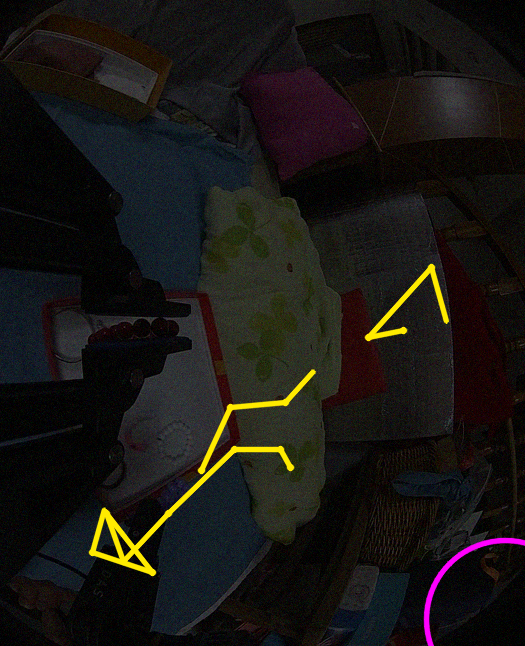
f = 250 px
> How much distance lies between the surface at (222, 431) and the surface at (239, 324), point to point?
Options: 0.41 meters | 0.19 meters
0.19 meters
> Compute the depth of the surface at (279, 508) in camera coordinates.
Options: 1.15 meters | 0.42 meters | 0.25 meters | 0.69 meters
0.42 meters
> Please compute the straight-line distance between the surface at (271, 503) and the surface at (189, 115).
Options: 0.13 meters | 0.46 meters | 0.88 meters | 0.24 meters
0.88 meters
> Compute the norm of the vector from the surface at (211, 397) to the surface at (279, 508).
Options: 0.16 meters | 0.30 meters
0.30 meters
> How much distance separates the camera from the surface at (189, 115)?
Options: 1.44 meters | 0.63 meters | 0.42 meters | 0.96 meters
0.42 meters
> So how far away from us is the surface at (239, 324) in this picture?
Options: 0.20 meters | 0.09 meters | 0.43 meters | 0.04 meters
0.43 meters
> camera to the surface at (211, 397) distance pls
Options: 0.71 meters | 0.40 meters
0.40 meters
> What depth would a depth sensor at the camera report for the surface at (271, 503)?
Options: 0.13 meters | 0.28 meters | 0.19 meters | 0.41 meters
0.41 meters
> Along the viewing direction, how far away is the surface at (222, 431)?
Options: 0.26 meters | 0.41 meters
0.41 meters
